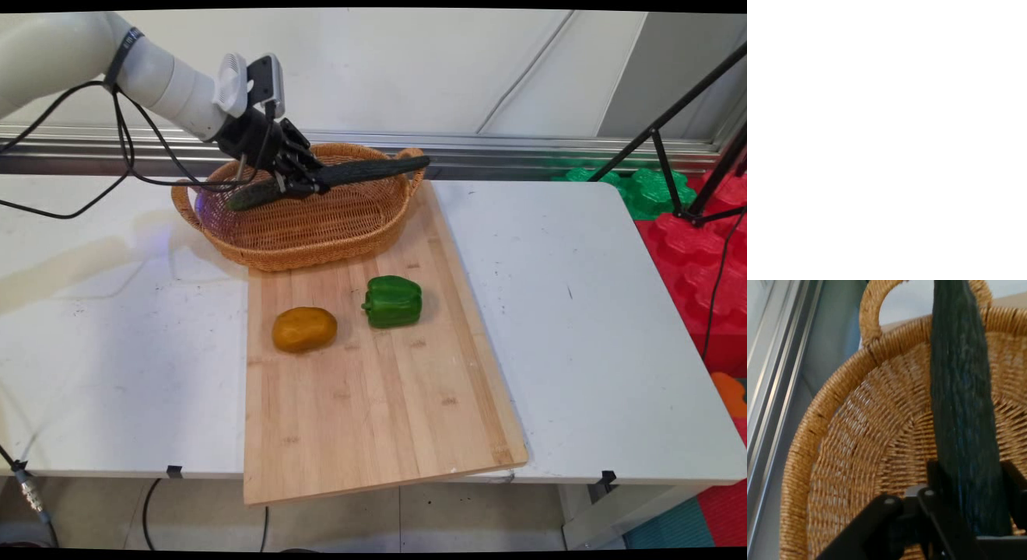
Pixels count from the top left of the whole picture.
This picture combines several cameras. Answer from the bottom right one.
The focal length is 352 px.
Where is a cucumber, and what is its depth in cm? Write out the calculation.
Location: (964, 413)
Endpoints: (933, 412), (992, 404)
Apparent span = sqrt((992 - 933)**2 + (412 - 404)**2) = 60 px
Physical span ~ 2.8 cm
Depth = focal length * physical span / apparent span = 352 * 2.8 / 60 = 16.4 cm
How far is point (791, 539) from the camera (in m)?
0.252
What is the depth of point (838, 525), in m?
0.281
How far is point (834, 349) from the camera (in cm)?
63.9
